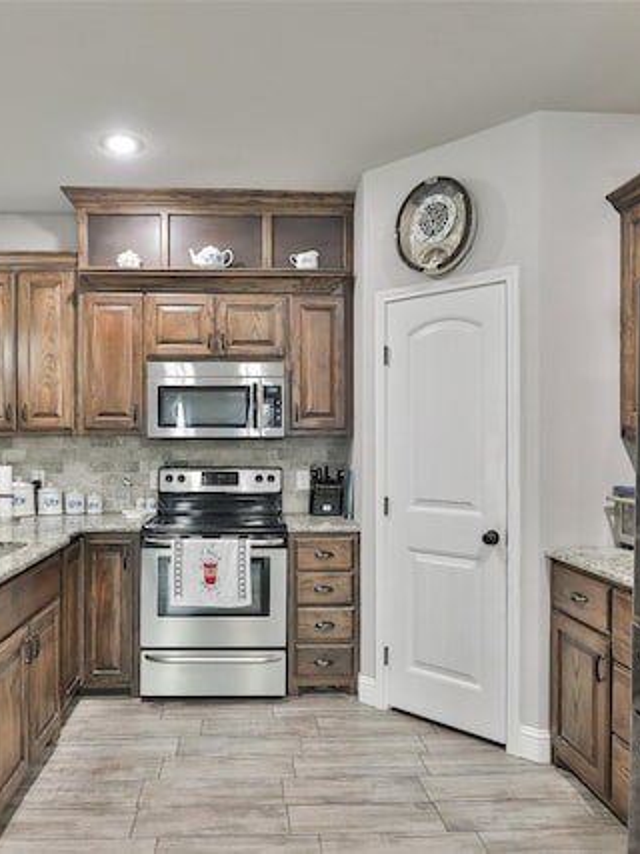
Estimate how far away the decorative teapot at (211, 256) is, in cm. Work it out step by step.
Edge pixels: (188, 254), (234, 256)
Physical span ≈ 25.9 cm
Span in the image = sqrt((234 - 188)^2 + (256 - 254)^2) = 46 px
Focal length ≈ 660 px
Distance = focal length * physical span / span in the image = 660 * 25.9 / 46 = 371.6 cm
